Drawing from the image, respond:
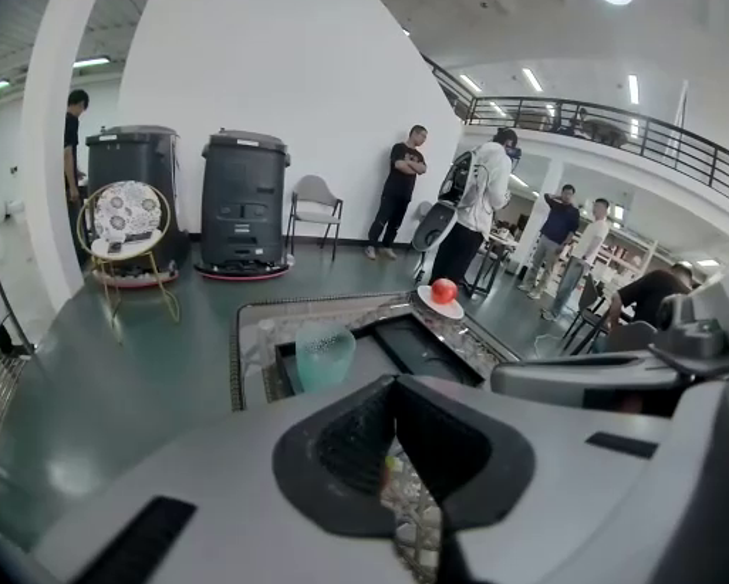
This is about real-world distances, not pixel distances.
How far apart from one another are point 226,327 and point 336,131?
208.4 cm

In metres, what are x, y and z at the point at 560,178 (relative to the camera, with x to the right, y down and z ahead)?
(3.458, -1.988, 2.578)

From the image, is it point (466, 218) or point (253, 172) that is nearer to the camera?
point (253, 172)

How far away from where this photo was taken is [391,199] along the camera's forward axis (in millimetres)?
2322

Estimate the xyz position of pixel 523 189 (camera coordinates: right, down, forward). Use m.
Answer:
(3.365, -2.157, 3.526)

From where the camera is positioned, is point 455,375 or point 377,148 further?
point 377,148

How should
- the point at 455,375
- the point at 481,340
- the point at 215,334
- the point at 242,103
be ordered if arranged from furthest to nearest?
1. the point at 242,103
2. the point at 215,334
3. the point at 481,340
4. the point at 455,375

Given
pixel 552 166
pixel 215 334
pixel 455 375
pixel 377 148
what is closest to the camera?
pixel 455 375

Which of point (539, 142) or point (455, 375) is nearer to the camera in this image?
point (455, 375)

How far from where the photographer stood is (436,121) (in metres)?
2.308

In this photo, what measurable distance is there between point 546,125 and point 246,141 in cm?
525.3

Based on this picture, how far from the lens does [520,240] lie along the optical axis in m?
3.351

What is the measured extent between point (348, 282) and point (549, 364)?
186.4cm

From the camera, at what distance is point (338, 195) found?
2.310m

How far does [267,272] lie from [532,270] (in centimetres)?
368.5

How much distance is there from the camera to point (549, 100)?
2356mm

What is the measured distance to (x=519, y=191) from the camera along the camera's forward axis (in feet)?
11.869

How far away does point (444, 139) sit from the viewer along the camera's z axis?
2524 mm

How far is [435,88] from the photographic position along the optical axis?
202.1 cm

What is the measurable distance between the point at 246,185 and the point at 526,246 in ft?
14.155

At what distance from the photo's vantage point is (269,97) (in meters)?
1.460

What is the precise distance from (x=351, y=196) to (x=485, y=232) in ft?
5.209

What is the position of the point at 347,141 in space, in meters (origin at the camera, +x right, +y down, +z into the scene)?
(-0.217, -1.628, 2.012)
